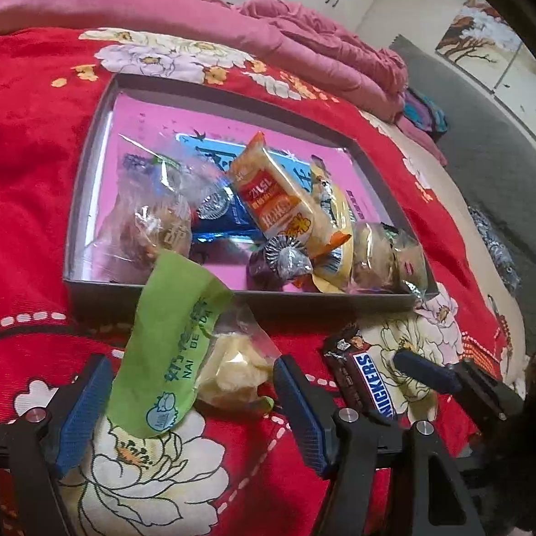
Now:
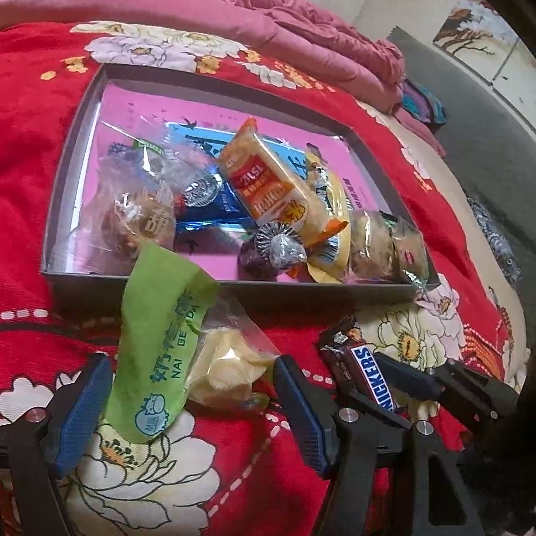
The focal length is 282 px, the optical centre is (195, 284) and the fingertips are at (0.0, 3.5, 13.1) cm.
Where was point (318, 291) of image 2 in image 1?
[321, 301]
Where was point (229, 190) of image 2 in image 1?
[239, 204]
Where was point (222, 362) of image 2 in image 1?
[230, 365]
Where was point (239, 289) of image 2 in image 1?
[248, 297]
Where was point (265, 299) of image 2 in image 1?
[270, 307]
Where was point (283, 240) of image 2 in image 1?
[291, 252]
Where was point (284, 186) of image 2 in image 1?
[291, 200]
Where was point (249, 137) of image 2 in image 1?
[258, 152]
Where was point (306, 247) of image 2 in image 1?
[311, 259]
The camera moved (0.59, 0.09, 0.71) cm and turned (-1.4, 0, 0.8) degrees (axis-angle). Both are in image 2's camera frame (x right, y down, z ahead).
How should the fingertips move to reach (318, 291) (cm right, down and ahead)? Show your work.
In image 1: (321, 301)
Lens distortion: small
With the camera's turn undone = (321, 301) rotated by (1.4, 0, -0.8) degrees = (321, 292)
Parallax in x = 321 - 318 = 3 px, too small to triangulate
Depth ≈ 13.9 cm
Right of the camera ≈ 6.5 cm
Down from the camera ≈ 0.4 cm
Offset = (right, down, depth) - fingertips = (6.5, 0.4, 13.9) - (0.0, 3.5, 13.1) = (6.5, -3.1, 0.8) cm
Would the fingertips close on that exact spot? no
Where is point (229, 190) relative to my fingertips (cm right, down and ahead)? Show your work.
In image 1: (239, 204)
Lens distortion: small
With the camera's turn undone = (239, 204) rotated by (1.4, 0, -0.8) degrees = (238, 196)
Parallax in x = 238 - 229 = 9 px, too small to triangulate
Depth ≈ 15.5 cm
Right of the camera ≈ 1.9 cm
Down from the camera ≈ -5.4 cm
Offset = (right, down, depth) - fingertips = (1.9, -5.4, 15.5) - (0.0, 3.5, 13.1) = (1.9, -8.9, 2.4) cm
Would the fingertips close on that exact spot? no
